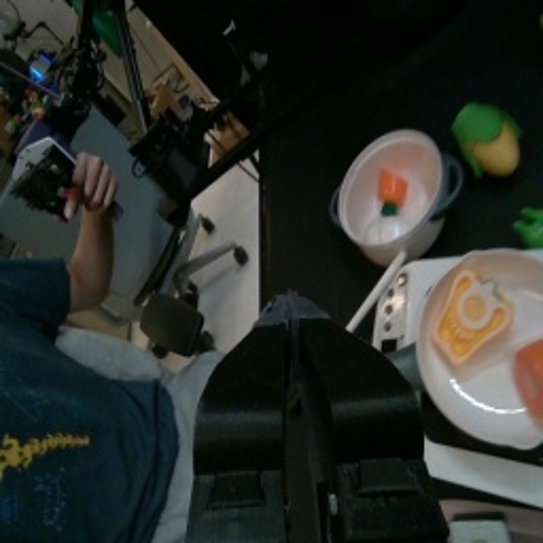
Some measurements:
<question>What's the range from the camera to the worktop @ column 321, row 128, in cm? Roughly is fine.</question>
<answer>64 cm or so.</answer>
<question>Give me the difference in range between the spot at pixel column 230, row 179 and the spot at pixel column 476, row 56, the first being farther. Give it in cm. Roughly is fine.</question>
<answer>Estimated 166 cm.</answer>
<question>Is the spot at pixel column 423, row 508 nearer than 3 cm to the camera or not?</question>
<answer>Nope.</answer>
